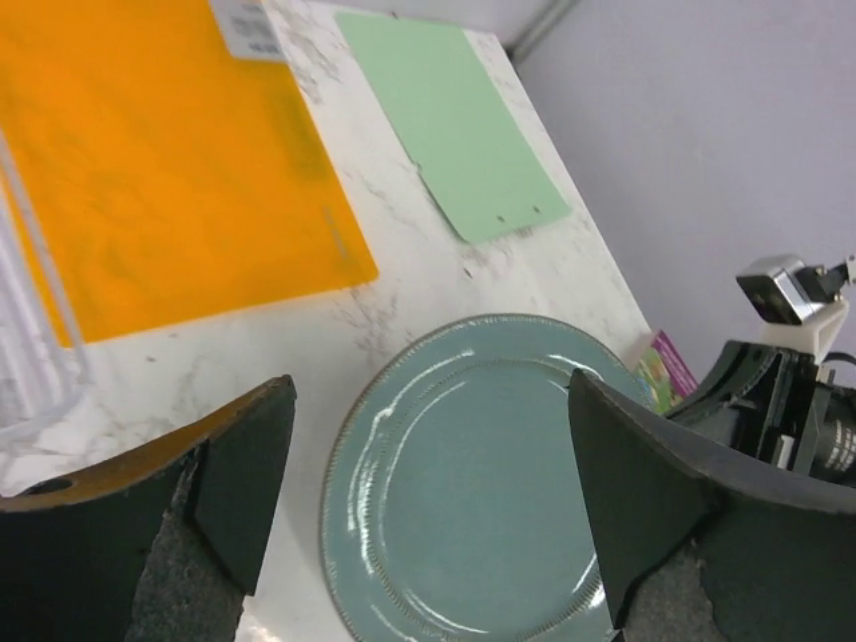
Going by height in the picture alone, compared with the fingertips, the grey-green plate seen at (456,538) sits lower.
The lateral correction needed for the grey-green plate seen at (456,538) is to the right.
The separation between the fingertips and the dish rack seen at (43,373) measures 11.1 inches.
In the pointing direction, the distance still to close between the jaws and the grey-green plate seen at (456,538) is 0.6 inches.
